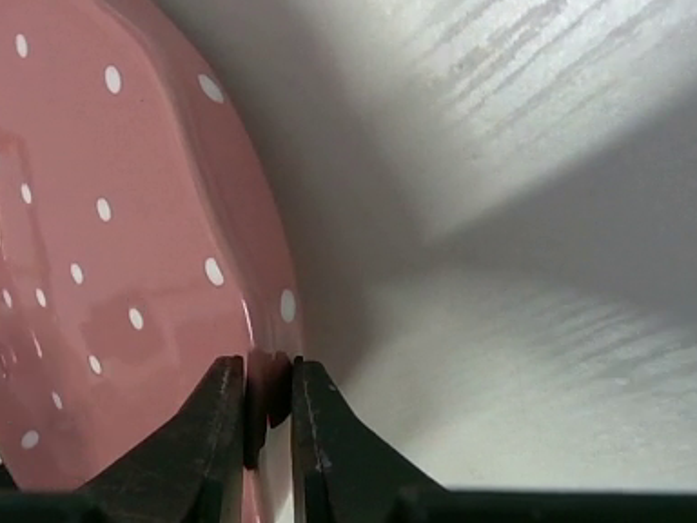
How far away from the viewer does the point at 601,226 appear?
131 mm

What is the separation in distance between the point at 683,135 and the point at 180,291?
0.116 meters

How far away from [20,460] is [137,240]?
0.115 meters

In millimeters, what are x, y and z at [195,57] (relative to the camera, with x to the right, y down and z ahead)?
(-29, -39, 133)

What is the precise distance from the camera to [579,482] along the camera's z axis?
161 mm

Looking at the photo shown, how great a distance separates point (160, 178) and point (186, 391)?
6.0 centimetres

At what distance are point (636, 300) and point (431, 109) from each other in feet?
0.167

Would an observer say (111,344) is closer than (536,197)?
No

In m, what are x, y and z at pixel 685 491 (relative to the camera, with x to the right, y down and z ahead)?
(0.065, 0.045, 0.146)

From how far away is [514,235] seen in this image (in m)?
0.142

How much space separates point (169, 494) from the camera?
0.247 ft

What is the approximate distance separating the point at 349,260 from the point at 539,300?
45 mm

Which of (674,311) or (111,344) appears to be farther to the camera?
(111,344)

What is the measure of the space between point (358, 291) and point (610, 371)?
0.058m

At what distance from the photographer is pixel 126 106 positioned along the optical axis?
0.166 m

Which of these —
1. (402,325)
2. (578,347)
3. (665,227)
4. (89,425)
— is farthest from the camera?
(89,425)

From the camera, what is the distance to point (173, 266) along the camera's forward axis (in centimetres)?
17.7

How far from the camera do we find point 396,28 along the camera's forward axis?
135 millimetres

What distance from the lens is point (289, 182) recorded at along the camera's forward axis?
16.9cm

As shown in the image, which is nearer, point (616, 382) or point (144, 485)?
point (144, 485)

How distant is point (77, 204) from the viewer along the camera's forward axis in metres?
0.196

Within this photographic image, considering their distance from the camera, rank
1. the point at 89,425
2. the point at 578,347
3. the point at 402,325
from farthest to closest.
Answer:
the point at 89,425, the point at 402,325, the point at 578,347

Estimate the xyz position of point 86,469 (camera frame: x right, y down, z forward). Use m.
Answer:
(-0.092, 0.073, 0.240)
